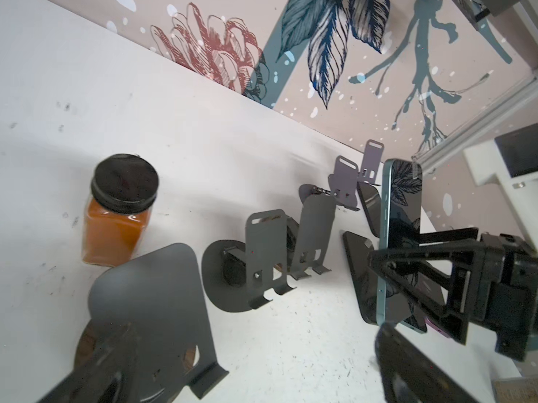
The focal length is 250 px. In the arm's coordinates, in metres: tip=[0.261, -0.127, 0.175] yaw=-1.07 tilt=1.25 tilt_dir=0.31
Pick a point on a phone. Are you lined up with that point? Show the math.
Phone: pixel (401, 189)
Where the gripper would land if lowered vertically: (170, 378)
Gap right in the image ≈ 0.156 m
Gap up in the image ≈ 0.132 m
Image right, in the arm's axes = (cos(yaw), sin(yaw)) = (cos(-1.07), sin(-1.07)) = (0.480, -0.877)
Image up, in the arm's axes = (-sin(yaw), cos(yaw)) = (0.877, 0.480)
Move = gap right × image right + gap up × image up = 0.156 × (0.480, -0.877) + 0.132 × (0.877, 0.480) = (0.191, -0.073) m
Goal = tip + move = (0.261, -0.127) + (0.191, -0.073) = (0.452, -0.200) m
Length of the move = √(0.191² + (-0.073)²) = 0.204 m
Lined up (within 0.02 m)? 0.204 ≥ 0.02, so no
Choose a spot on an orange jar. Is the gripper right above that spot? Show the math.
Orange jar: pixel (126, 178)
Where the gripper would land if lowered vertically: (170, 378)
Gap right in the image ≈ -0.067 m
Gap up in the image ≈ 0.100 m
Image right, in the arm's axes = (cos(yaw), sin(yaw)) = (cos(-1.07), sin(-1.07)) = (0.480, -0.877)
Image up, in the arm's axes = (-sin(yaw), cos(yaw)) = (0.877, 0.480)
Move = gap right × image right + gap up × image up = -0.067 × (0.480, -0.877) + 0.100 × (0.877, 0.480) = (0.056, 0.107) m
Goal = tip + move = (0.261, -0.127) + (0.056, 0.107) = (0.317, -0.020) m
Length of the move = √(0.056² + 0.107²) = 0.121 m
Lined up (within 0.02 m)? 0.121 ≥ 0.02, so no
